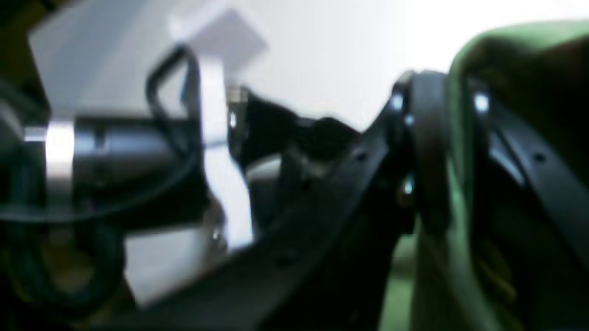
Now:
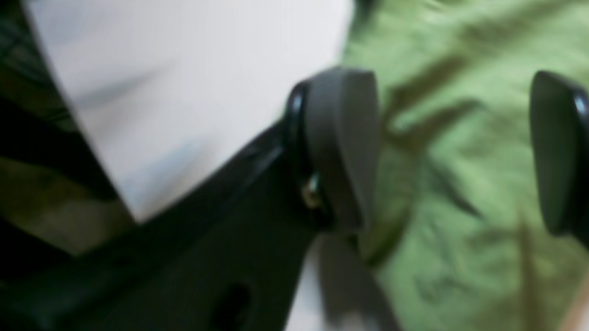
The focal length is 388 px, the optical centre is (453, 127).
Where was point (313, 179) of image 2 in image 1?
on the gripper
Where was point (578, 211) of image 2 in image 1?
on the gripper
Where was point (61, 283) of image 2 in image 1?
on the gripper
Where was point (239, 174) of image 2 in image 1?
on the gripper
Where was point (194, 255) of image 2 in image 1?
on the gripper
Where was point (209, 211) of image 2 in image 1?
on the gripper
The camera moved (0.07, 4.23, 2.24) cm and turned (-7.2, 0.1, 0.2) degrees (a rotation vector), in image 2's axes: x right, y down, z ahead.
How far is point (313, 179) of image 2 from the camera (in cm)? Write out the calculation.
Match in image 1: it moves with the camera, so can't triangulate
Depth by eye ≈ 8.4 cm
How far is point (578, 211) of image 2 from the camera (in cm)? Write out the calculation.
Match in image 1: it moves with the camera, so can't triangulate
Depth by eye ≈ 8.7 cm
